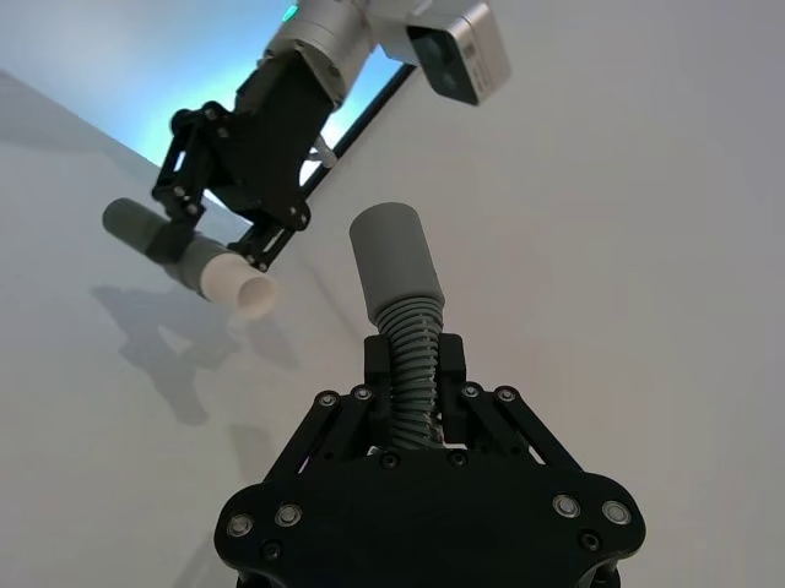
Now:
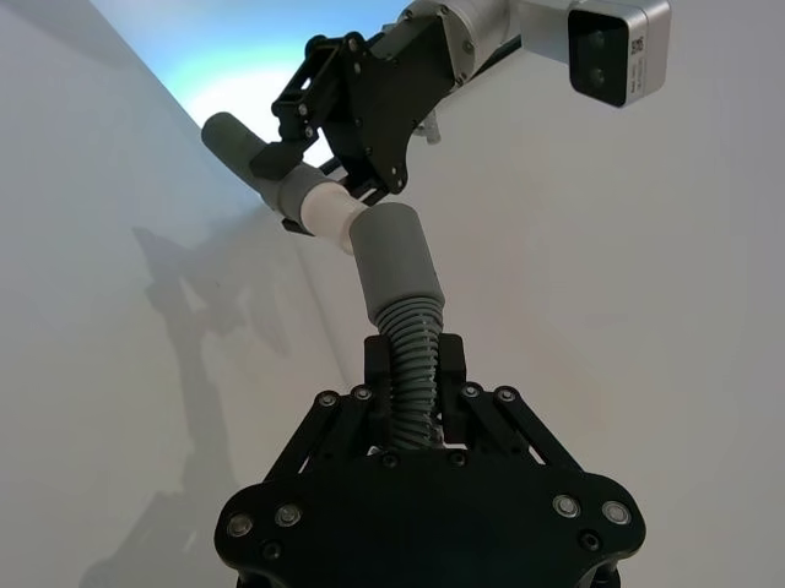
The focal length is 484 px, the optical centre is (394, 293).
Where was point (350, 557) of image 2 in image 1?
on the gripper
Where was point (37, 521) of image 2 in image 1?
out of view
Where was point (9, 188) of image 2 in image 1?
out of view
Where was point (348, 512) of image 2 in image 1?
on the gripper
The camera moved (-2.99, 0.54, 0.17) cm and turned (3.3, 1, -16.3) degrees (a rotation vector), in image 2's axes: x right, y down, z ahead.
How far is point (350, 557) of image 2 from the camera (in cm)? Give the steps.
Match in image 1: it moves with the camera, so can't triangulate
Depth by eye ~ 9.9 cm
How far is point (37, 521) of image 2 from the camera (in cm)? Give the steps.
Match in image 1: out of view, so can't triangulate
Depth by eye ~ 17.4 cm
